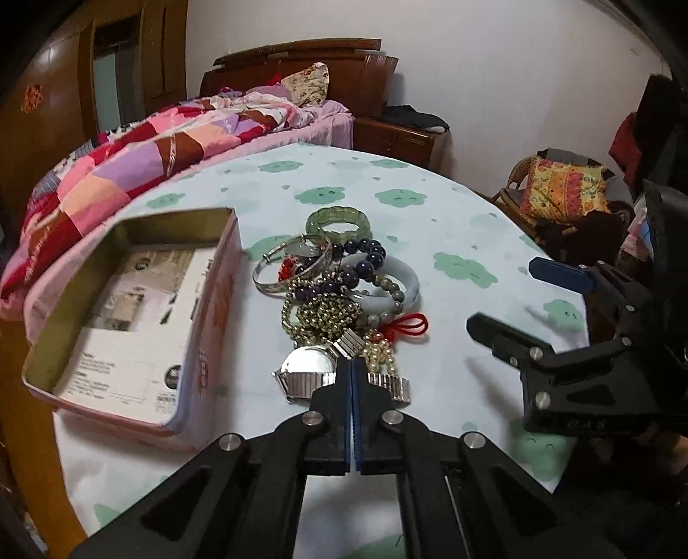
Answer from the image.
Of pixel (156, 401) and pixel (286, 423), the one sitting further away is pixel (156, 401).
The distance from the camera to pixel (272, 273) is 22.5 centimetres.
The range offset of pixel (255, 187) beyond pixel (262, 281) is 11.3 centimetres.
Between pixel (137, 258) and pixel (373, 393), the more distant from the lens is pixel (137, 258).
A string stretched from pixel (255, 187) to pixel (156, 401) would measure 29.8 centimetres.
